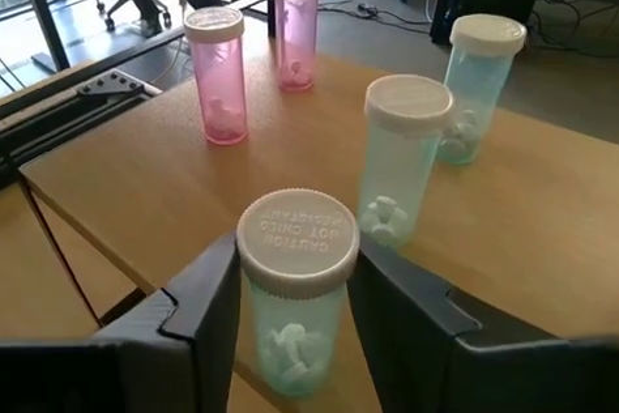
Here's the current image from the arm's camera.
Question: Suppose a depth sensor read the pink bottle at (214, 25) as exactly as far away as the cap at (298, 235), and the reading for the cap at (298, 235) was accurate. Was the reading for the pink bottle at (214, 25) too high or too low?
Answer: too low

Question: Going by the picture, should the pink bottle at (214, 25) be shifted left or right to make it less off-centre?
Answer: right

